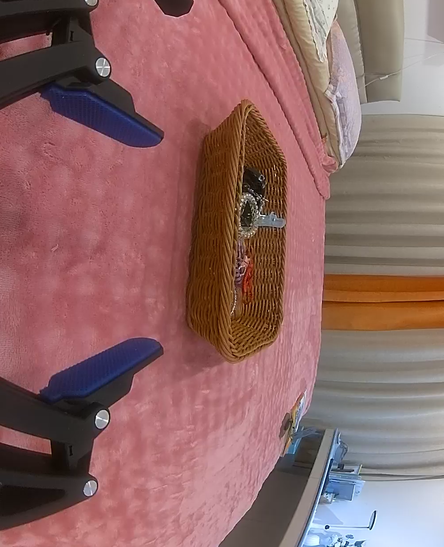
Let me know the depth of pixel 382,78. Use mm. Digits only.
1155
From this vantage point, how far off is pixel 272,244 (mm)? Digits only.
412
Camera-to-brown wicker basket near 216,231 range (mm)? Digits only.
268
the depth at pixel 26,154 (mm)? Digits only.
123
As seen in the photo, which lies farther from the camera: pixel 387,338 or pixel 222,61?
pixel 387,338
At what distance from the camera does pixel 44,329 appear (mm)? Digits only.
145
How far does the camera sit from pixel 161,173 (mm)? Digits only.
241
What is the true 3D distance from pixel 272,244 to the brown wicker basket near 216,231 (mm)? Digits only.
166
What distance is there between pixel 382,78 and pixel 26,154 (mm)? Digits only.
1891
